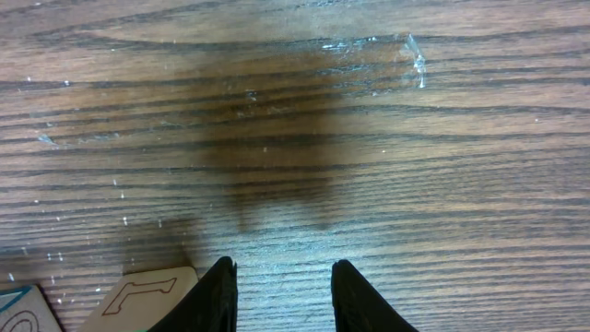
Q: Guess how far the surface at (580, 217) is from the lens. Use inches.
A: About 4.4 in
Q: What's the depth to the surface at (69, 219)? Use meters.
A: About 0.110 m
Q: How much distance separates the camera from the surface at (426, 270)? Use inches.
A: About 4.7 in
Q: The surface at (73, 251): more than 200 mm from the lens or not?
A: Nope
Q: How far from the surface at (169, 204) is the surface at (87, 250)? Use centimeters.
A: About 3.9 cm
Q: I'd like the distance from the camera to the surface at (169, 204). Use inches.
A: About 4.3 in
